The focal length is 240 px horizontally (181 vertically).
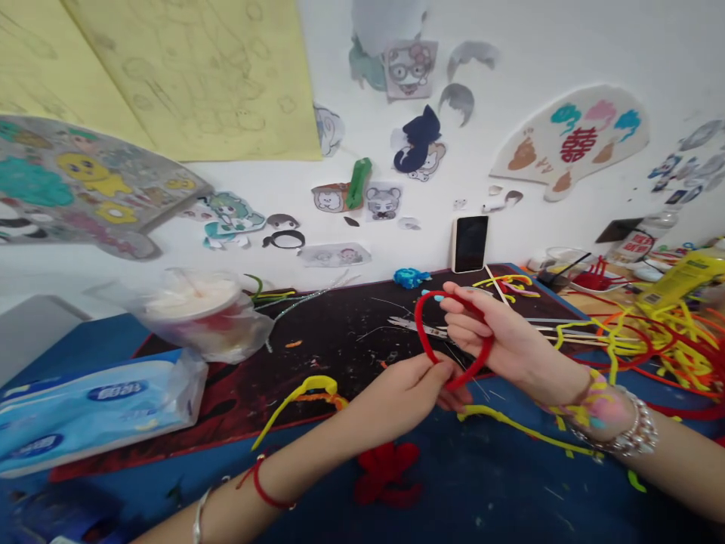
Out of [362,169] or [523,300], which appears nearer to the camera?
[362,169]

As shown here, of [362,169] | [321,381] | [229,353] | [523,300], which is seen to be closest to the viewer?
[321,381]

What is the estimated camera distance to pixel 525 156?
15.61 inches

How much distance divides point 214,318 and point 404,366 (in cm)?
22.3

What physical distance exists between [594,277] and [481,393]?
477 millimetres

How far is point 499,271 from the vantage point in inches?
20.29

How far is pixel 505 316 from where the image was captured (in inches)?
7.35

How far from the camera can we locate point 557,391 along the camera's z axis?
0.524 feet

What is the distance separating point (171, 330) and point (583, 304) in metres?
0.725

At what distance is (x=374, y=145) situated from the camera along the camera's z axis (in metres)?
0.359

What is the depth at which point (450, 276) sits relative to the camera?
514 mm

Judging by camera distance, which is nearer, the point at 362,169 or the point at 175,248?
the point at 362,169

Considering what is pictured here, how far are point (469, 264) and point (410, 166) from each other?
0.342 meters

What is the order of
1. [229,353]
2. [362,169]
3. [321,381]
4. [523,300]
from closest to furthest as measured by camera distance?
[321,381] < [229,353] < [362,169] < [523,300]

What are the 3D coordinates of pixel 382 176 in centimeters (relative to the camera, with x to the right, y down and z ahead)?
(3.6, -20.4, 39.4)

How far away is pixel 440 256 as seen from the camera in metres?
0.529

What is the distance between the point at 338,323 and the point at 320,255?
0.603 ft

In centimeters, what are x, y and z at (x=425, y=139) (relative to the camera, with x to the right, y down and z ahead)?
(9.8, -26.6, 36.3)

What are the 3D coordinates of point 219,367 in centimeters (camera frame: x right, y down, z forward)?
(-19.1, 17.4, 34.8)

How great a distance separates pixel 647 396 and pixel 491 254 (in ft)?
1.303

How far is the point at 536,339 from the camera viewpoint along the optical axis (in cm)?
17.0

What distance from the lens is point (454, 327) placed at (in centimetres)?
20.9
